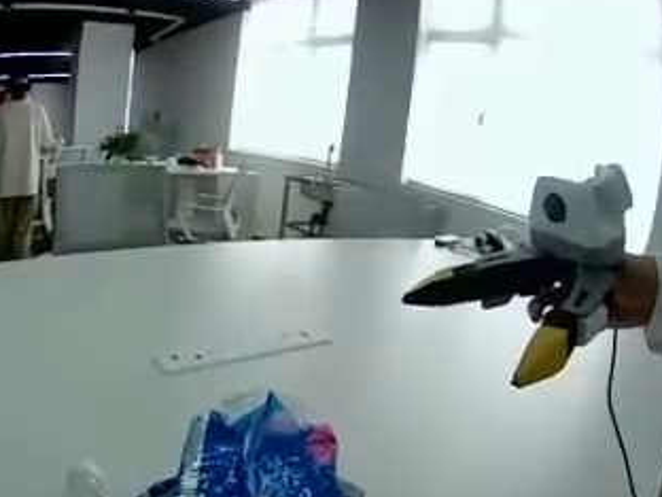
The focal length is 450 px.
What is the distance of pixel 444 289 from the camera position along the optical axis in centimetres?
38.0

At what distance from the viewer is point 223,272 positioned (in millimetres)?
984

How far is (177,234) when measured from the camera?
3.006 meters

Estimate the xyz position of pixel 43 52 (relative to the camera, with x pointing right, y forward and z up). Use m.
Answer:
(-3.774, 4.951, 3.036)

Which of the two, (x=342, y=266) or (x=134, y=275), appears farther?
(x=342, y=266)

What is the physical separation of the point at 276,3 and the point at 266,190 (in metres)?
2.042

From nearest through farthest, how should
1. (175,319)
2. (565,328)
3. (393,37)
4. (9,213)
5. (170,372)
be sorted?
(565,328) < (170,372) < (175,319) < (9,213) < (393,37)

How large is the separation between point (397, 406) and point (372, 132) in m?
2.967

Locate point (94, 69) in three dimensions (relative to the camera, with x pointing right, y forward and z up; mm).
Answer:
(-2904, 4972, 2522)

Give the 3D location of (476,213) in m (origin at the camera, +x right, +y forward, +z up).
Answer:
(0.924, 2.745, 0.248)

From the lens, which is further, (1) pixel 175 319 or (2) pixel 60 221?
(2) pixel 60 221

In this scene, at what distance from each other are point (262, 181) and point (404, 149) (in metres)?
1.661

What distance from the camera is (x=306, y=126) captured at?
3979mm

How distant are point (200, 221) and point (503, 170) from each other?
215.4 centimetres

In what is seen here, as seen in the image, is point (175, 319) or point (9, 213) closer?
point (175, 319)

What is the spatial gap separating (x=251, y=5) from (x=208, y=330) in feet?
15.804

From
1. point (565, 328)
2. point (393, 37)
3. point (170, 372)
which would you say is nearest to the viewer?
point (565, 328)

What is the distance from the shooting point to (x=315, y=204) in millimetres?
3631

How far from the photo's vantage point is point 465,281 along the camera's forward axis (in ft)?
1.233

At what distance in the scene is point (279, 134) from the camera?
425.2 centimetres

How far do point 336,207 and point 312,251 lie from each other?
2147 mm

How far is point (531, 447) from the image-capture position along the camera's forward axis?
519 mm

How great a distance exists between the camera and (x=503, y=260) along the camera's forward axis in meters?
0.375
